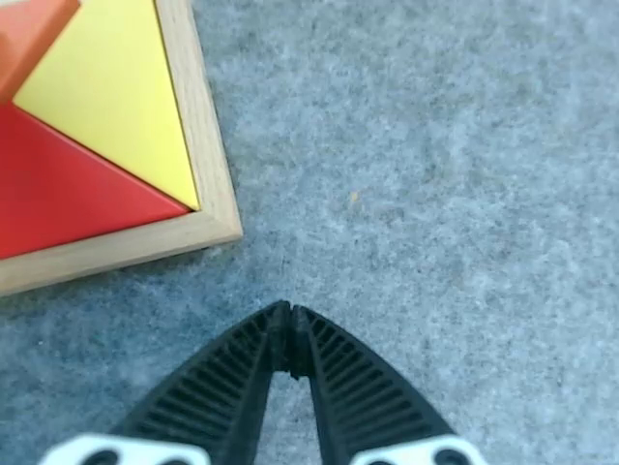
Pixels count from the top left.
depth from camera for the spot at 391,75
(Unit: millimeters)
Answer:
148 mm
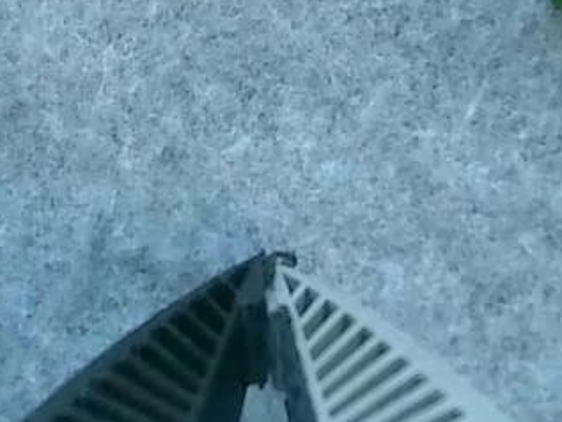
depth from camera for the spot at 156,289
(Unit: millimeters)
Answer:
137 mm
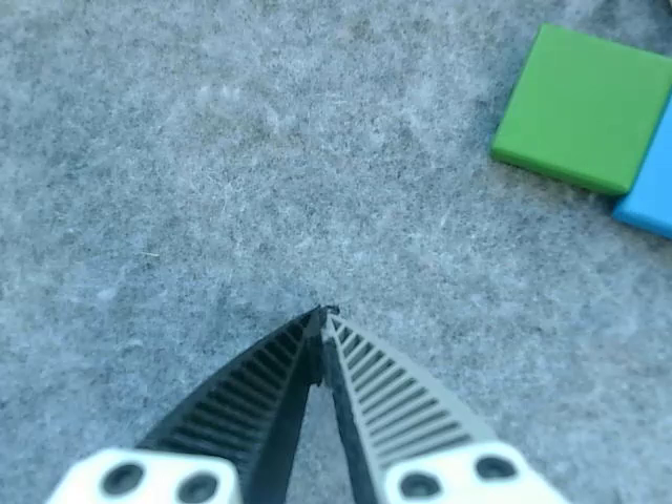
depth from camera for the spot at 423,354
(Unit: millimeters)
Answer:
129 mm
